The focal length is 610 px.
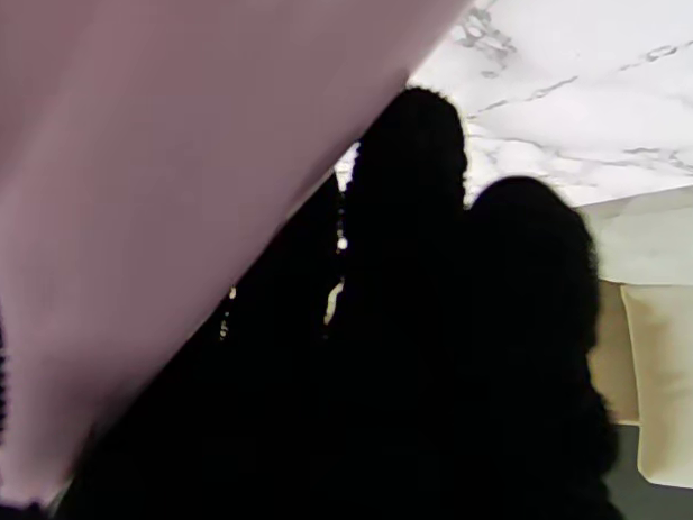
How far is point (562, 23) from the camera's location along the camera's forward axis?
243 mm

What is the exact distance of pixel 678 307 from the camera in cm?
51.5

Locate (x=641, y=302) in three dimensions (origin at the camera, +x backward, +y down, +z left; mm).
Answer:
(-529, 32, -221)

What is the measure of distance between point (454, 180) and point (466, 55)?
16.4cm

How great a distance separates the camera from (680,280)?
512mm

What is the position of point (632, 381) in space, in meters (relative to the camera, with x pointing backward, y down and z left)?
(-0.523, 0.091, -0.212)

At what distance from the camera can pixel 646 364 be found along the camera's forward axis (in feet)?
1.703

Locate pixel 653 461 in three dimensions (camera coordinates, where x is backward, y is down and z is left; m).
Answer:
(-0.505, 0.146, -0.218)

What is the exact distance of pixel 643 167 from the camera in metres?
0.361

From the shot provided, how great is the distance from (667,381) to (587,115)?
0.282 m

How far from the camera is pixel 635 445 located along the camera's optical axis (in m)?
0.518

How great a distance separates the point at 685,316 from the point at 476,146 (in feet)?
0.869

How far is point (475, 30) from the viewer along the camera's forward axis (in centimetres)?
24.7

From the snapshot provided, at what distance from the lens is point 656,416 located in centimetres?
50.9

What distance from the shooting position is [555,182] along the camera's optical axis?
0.384 m
